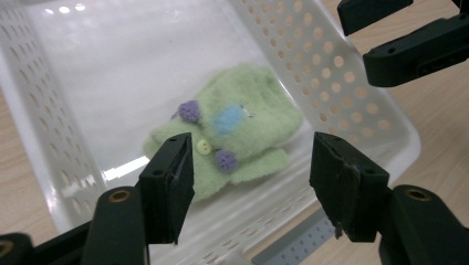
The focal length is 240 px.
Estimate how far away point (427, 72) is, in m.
0.111
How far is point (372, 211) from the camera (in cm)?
7.0
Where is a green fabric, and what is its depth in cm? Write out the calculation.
Location: (247, 134)
Opposite edges: (194, 97), (263, 175)
Size in the image = √((263 - 194)² + (175 - 97)²) = 104 px
True size ≈ 7.8 cm
Distance from the camera = focal length × true size / size in the image = 240 × 7.8 / 104 = 18.0 cm
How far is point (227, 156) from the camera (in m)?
0.164
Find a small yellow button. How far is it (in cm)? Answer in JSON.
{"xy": [204, 146], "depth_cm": 17.0}
